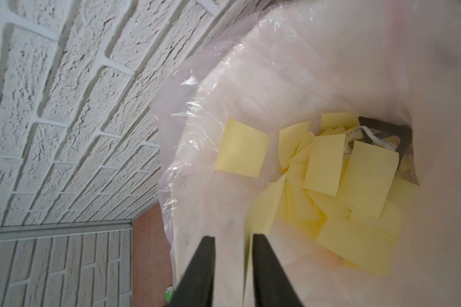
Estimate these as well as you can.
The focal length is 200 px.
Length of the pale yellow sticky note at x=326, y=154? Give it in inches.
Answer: 3.0 inches
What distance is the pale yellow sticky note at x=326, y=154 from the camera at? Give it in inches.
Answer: 11.0 inches
